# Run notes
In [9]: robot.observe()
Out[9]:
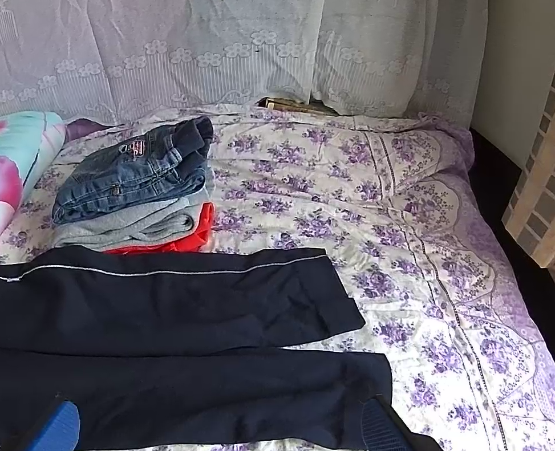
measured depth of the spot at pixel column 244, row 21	63 cm
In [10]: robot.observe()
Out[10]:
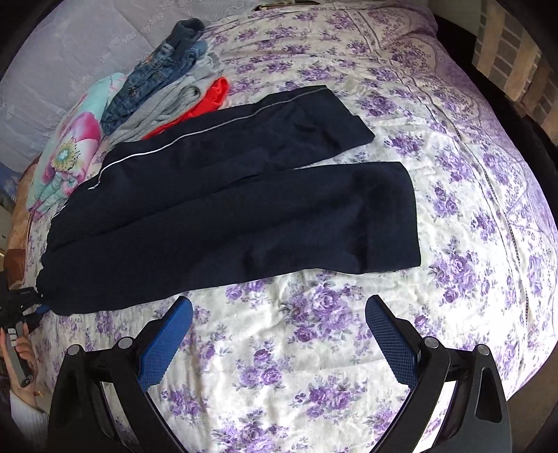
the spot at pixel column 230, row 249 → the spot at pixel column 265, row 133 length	17 cm
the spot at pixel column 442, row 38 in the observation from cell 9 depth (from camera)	70 cm
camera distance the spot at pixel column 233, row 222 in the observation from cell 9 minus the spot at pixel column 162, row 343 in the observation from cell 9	24 cm
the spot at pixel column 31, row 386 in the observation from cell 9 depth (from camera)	29 cm
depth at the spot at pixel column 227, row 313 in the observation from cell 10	21 cm
